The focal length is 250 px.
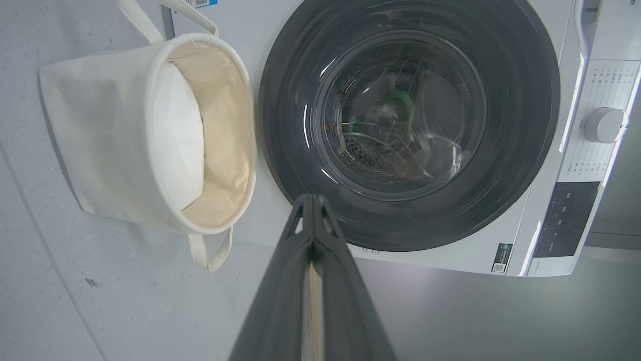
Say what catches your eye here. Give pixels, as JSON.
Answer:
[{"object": "round control knob", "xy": [605, 124]}]

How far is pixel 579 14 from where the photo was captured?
13.88 inches
